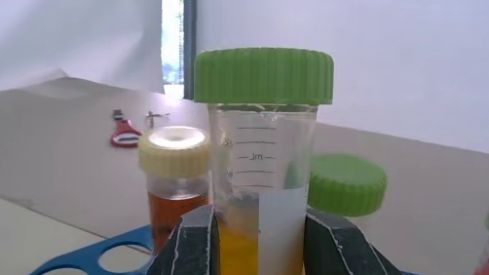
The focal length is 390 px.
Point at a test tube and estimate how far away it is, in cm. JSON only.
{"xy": [264, 94], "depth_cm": 7.9}
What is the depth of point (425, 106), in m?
0.770
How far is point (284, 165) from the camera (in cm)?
8.5
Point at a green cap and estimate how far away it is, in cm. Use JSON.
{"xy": [279, 76], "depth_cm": 7.8}
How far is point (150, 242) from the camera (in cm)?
21.4
